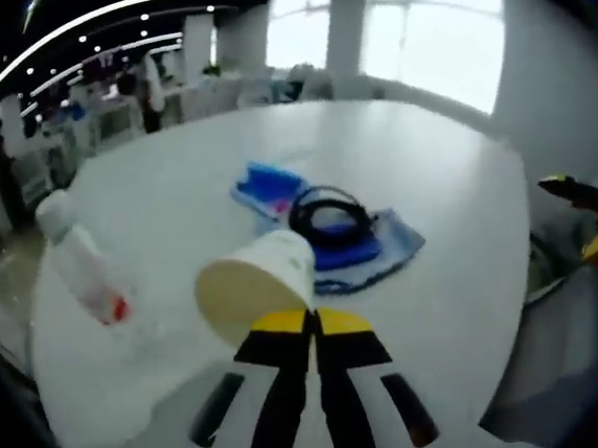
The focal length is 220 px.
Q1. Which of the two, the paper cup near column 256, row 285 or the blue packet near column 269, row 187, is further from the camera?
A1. the blue packet

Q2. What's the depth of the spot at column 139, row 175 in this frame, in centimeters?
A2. ~45 centimeters

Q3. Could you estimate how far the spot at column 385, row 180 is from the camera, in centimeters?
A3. ~46 centimeters

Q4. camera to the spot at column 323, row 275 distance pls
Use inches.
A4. ~10 inches

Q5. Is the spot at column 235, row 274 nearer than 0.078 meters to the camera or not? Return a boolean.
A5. false

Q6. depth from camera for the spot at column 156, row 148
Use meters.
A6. ~0.59 meters

